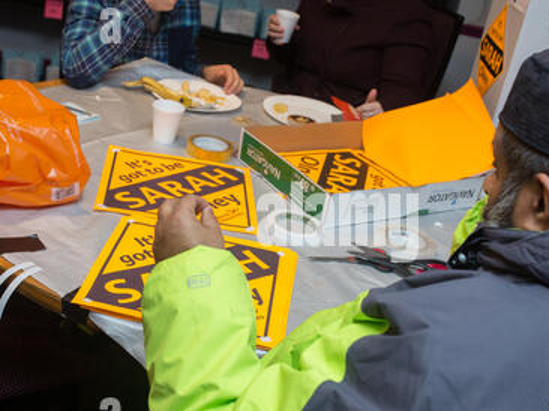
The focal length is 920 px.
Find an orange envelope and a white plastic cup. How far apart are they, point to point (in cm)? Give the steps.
Orange envelope: at (434, 138), depth: about 171.0 cm
White plastic cup: at (167, 120), depth: about 165.8 cm
Offset across the image: about 48.7 cm
Depth offset = 171.0 - 165.8 = 5.2 cm
Total distance = sqrt(offset across the image^2 + depth offset^2) = sqrt(48.7^2 + 5.2^2) = 49.0 cm
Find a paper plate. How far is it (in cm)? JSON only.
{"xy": [210, 87], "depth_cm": 197.6}
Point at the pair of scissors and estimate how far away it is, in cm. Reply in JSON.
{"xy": [386, 261], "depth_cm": 147.8}
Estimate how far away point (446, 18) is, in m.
2.453
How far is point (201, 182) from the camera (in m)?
1.579
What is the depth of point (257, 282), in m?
1.369
